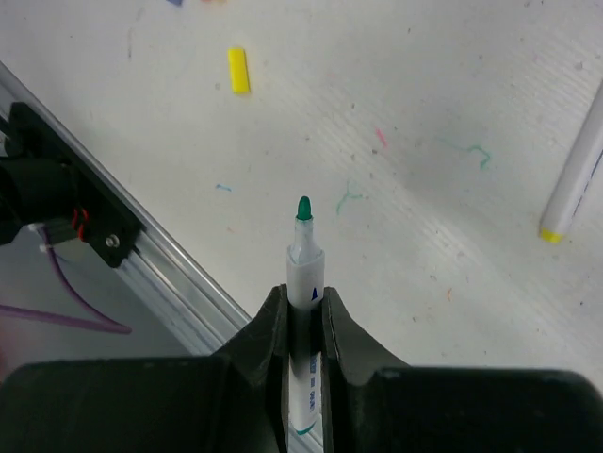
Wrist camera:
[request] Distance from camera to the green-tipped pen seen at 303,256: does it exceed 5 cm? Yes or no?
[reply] Yes.
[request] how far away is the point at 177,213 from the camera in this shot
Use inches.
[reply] Approximately 13.6 in.
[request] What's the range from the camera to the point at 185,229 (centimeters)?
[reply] Approximately 34.6 cm.
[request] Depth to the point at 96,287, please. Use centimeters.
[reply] Approximately 42.9 cm.
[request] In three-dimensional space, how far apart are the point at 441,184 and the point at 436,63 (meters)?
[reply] Approximately 0.072 m.
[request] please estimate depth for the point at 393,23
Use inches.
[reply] Approximately 8.7 in.
